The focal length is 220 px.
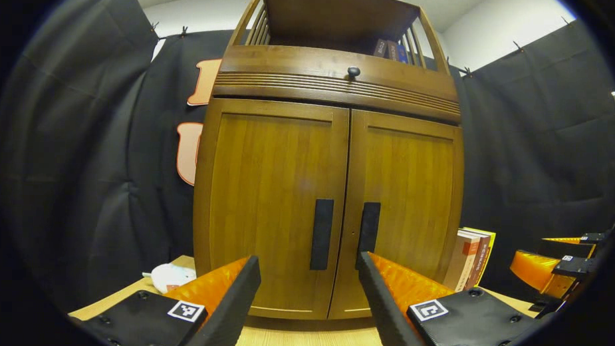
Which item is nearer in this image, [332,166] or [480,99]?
[332,166]

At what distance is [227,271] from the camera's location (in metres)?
0.120

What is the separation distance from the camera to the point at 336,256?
1.223ft

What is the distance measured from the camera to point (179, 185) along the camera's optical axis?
33.75 inches

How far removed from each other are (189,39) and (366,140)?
3.954ft

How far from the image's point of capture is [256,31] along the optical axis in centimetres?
54.5

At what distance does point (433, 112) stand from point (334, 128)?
229 millimetres

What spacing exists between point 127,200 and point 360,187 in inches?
38.40

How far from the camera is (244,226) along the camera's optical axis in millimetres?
358

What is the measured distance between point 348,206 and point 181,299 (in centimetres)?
33.0

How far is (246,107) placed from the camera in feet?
1.195

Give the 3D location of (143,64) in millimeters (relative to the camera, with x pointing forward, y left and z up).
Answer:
(726, 876, 633)

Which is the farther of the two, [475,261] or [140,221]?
[140,221]

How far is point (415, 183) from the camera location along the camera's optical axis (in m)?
0.385

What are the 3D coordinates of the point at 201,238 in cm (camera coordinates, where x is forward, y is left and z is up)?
(34.5, 19.7, -14.1)

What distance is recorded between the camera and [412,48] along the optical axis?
56.7 centimetres

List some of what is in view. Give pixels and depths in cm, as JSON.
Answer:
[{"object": "dark knob", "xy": [354, 72], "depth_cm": 36.8}, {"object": "brown wooden shoe cabinet", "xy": [330, 184], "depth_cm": 37.3}]
